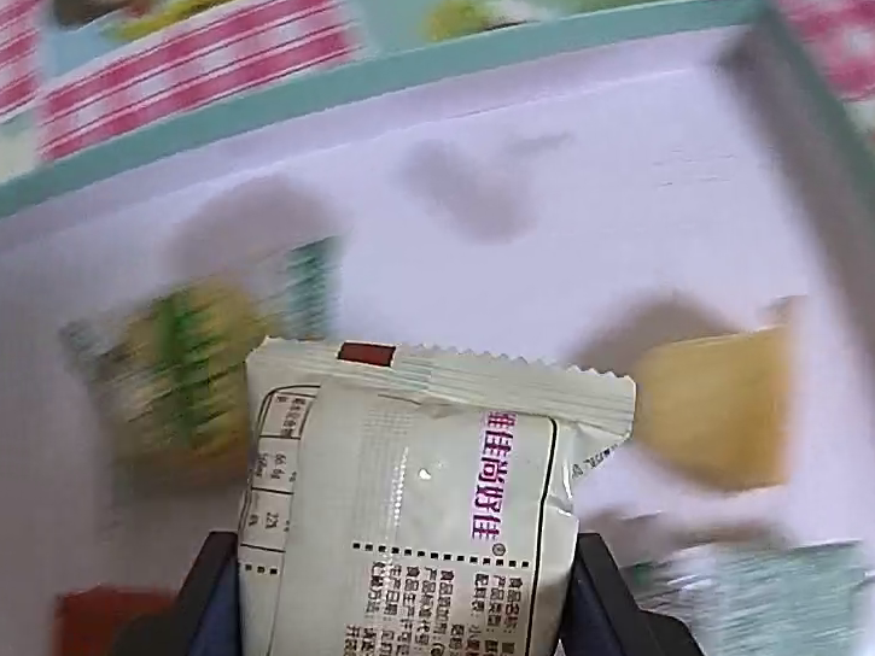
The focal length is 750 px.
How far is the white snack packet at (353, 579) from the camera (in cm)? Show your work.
Real size ≈ 4.9 cm
Edges: (238, 562), (562, 612)
Size in pixels = √((562 - 238)² + (612 - 562)²) = 328 px
Distance from the camera = focal length · real size / size in pixels = 750 · 4.9 / 328 = 11.2 cm
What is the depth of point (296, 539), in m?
0.11
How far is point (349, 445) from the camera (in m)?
0.11
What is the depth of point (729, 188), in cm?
20.0
